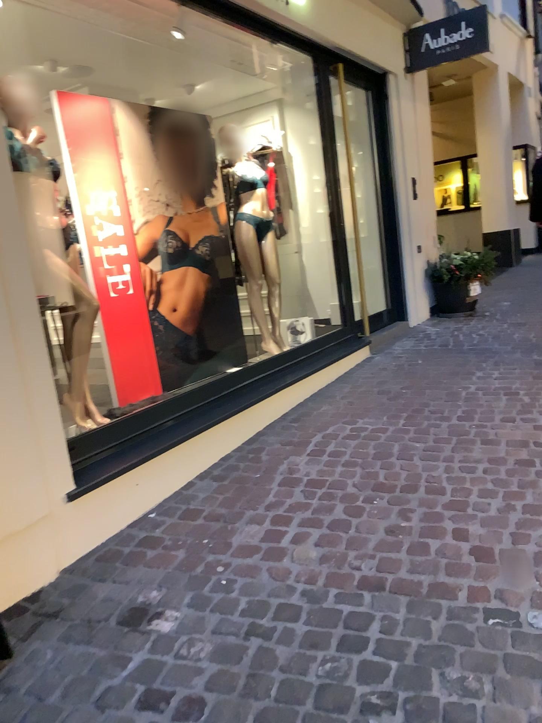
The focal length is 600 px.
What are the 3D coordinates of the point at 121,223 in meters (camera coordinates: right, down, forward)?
(-0.89, -0.78, 3.61)

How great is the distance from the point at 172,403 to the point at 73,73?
264 centimetres

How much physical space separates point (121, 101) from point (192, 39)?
0.75 meters

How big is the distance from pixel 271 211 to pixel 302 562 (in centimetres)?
302

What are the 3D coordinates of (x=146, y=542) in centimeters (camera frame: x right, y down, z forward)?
(-49, 75, 240)

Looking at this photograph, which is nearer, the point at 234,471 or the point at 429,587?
the point at 429,587

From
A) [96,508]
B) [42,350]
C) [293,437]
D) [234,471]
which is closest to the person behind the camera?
[42,350]

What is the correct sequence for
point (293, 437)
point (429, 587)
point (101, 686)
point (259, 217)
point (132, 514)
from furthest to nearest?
point (259, 217), point (293, 437), point (132, 514), point (429, 587), point (101, 686)

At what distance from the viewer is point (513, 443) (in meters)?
2.87

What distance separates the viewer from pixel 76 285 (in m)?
3.08

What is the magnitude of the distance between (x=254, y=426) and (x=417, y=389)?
3.68 ft

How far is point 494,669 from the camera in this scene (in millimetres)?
1547

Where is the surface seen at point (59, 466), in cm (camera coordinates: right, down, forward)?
(-80, 43, 228)

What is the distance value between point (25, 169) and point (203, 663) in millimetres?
2124

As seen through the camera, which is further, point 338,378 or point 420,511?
point 338,378

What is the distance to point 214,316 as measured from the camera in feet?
14.2

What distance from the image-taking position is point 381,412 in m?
3.51

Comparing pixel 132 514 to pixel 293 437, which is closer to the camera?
pixel 132 514

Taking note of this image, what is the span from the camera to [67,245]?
308cm

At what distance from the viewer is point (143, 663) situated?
170 centimetres

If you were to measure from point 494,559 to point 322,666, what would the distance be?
2.42ft

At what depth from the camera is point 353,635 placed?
1724 millimetres

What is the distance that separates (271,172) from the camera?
4609 millimetres
